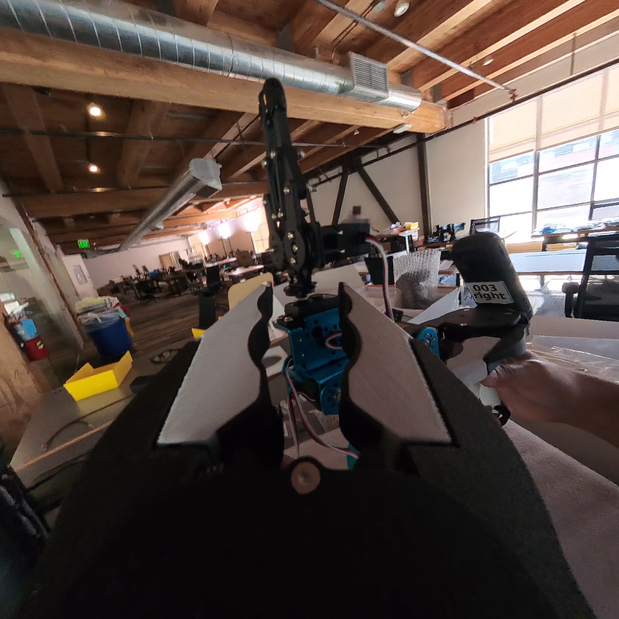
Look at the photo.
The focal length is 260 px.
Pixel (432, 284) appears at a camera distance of 0.7 meters.
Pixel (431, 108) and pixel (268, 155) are 6.3 meters apart.
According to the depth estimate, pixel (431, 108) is 4.8 meters from the camera.
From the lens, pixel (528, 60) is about 4.1 meters away.
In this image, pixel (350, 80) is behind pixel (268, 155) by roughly 2.7 meters.
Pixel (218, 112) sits 4.1 meters from the camera.
